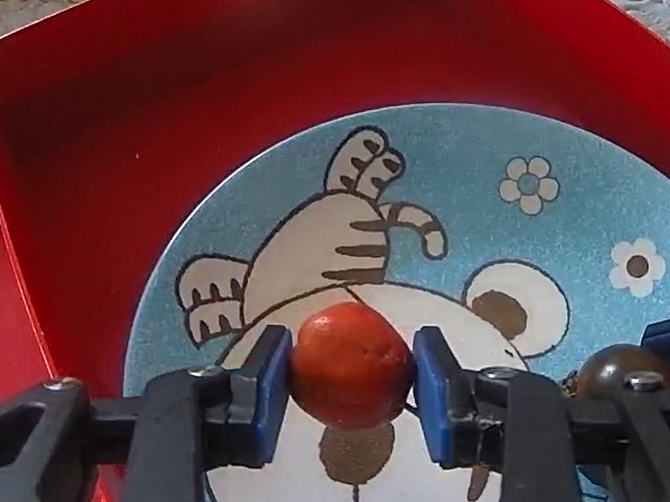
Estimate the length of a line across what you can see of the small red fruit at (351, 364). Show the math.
Real span ≈ 3.0 cm
Endpoints: (336, 428), (366, 305)
Apparent span = √((366 - 336)² + (428 - 305)²) = 127 px
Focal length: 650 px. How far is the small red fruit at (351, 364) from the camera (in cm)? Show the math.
Depth = focal length × real span / apparent span = 650 × 3.0 / 127 = 15.4 cm
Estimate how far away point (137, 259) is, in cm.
24.0
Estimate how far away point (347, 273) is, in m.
0.230
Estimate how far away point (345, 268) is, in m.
0.231
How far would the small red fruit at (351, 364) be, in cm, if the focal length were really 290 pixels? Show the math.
Depth = focal length × real span / apparent span = 290 × 3.0 / 127 = 6.9 cm
